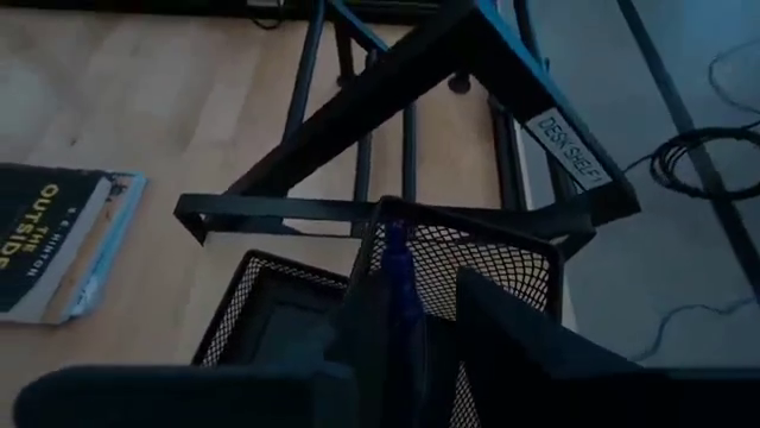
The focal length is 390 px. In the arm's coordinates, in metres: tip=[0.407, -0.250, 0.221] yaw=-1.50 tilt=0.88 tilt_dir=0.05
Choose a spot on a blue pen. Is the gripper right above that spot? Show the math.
Blue pen: at (399, 268)
Where the gripper would land: (386, 380)
Error right in the image ≈ -0.006 m, after correcting for the viewing angle (in raw pixels, the point is right of the landing spot)
Error up in the image ≈ 0.000 m
Image right, in the arm's axes = (cos(yaw), sin(yaw)) = (cos(-1.50), sin(-1.50)) = (0.071, -0.997)
Image up, in the arm's axes = (-sin(yaw), cos(yaw)) = (0.997, 0.071)
Move = error right · image right + error up · image up = -0.006 · (0.071, -0.997) + 0.000 · (0.997, 0.071) = (0.000, 0.006) m
Target = tip + move = (0.407, -0.250) + (0.000, 0.006) = (0.407, -0.244) m
Length of the move = √(0.000² + 0.006²) = 0.006 m
Lined up (within 0.02 m)? 0.006 < 0.02, so yes
